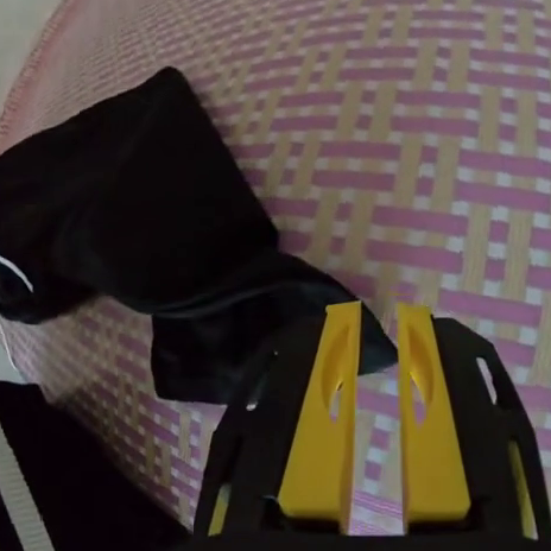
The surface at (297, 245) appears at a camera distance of 234mm.
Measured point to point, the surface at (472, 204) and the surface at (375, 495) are 197mm apart.
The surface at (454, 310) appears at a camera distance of 171mm.
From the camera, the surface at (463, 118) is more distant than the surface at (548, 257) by 39mm.
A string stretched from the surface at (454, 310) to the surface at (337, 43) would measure 239mm.
